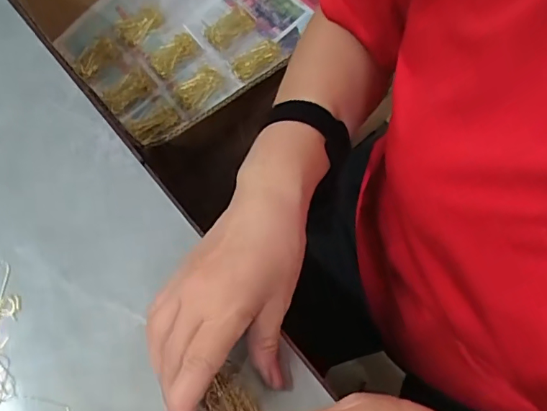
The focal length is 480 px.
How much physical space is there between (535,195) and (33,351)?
32.2 centimetres

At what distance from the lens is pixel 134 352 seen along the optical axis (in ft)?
1.062

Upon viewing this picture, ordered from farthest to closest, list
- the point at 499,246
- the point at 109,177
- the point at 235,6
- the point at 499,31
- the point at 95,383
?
1. the point at 235,6
2. the point at 109,177
3. the point at 95,383
4. the point at 499,246
5. the point at 499,31

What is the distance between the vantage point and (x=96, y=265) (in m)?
0.342

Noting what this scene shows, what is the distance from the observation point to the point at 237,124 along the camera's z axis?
0.532 m

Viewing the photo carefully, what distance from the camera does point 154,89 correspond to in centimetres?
67.8

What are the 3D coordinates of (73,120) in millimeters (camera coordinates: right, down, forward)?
(-165, -70, 390)

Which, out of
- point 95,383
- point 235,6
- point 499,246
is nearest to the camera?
point 499,246

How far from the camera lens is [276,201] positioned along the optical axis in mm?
305

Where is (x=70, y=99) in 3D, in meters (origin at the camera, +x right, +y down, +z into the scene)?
(-0.170, -0.089, 0.396)

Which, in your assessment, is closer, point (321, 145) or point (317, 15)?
point (321, 145)

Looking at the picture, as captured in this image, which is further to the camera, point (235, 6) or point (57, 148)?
point (235, 6)

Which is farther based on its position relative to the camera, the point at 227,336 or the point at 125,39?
the point at 125,39

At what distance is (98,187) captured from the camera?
1.199ft

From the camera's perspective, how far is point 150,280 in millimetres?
339

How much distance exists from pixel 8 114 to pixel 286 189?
260 millimetres

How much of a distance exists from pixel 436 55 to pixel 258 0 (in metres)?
0.530

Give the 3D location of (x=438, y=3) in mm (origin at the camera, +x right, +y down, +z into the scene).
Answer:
(88, -108, 258)

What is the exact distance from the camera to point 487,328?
302 mm

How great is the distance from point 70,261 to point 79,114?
125mm

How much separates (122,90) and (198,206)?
0.698ft

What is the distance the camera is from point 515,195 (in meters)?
0.239

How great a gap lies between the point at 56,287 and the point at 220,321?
14.6 centimetres
